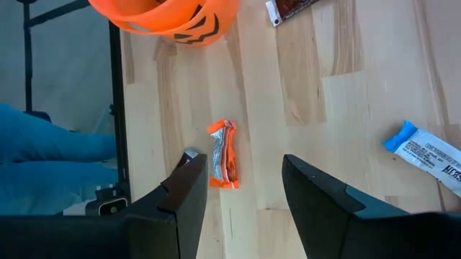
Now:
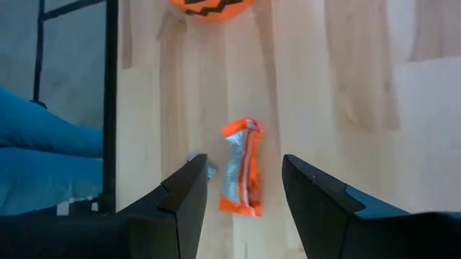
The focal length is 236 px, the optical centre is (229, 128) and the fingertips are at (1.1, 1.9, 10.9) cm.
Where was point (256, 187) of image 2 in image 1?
[233, 167]
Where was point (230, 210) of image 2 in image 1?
[217, 185]
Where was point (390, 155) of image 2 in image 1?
[321, 140]
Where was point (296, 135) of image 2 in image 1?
[260, 129]
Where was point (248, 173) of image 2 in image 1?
[227, 157]
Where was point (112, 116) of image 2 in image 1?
[122, 122]
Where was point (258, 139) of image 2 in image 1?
[232, 134]
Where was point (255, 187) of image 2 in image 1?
[232, 167]
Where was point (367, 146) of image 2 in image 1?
[307, 135]
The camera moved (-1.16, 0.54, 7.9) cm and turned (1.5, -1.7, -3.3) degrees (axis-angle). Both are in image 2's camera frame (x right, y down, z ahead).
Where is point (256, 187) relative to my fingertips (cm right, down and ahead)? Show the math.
In image 1: (233, 167)
Lens distortion: small
Corrected for the turn = (233, 167) rotated by (-1.5, 1.7, 3.3) degrees = (238, 174)
Disparity in x = 238 - 256 = -18 px
Pixels from centre = 238 - 229 = 9 px
Depth = (focal length * move right - pixels from centre * move ahead) / disparity = (236 * (-1.16) - 9 * 7.9) / (-18) = (-273.76 - 71.1) / (-18) = -344.86 / (-18) = 19.2 cm
Right of the camera = (x - centre x) * depth / focal length = (256 - 229) * 19.2 / 236 = 2.2 cm
Down from the camera = (y - centre y) * depth / focal length = (187 - 128) * 19.2 / 236 = 4.8 cm
Offset = (right, down, depth) - fingertips = (2.2, 4.8, 19.2) - (1.1, 1.9, 10.9) = (1.1, 2.9, 8.3) cm
Between the fingers? no
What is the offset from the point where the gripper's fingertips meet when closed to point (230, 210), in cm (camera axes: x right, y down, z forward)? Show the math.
In image 1: (217, 185)
Lens distortion: small
Corrected for the turn = (217, 185) rotated by (-1.5, 1.7, 3.3) degrees = (220, 191)
Disparity in y = 191 - 210 = -19 px
Pixels from centre = 191 - 128 = 63 px
Depth = (focal length * move down - pixels from centre * move ahead) / disparity = (236 * 0.54 - 63 * 7.9) / (-19) = (127.44 - 497.7) / (-19) = -370.26 / (-19) = 19.5 cm
Right of the camera = (x - centre x) * depth / focal length = (230 - 229) * 19.5 / 236 = 0.1 cm
Down from the camera = (y - centre y) * depth / focal length = (210 - 128) * 19.5 / 236 = 6.8 cm
Offset = (right, down, depth) - fingertips = (0.1, 6.8, 19.5) - (1.1, 1.9, 10.9) = (-1.0, 4.9, 8.6) cm
Between the fingers? no
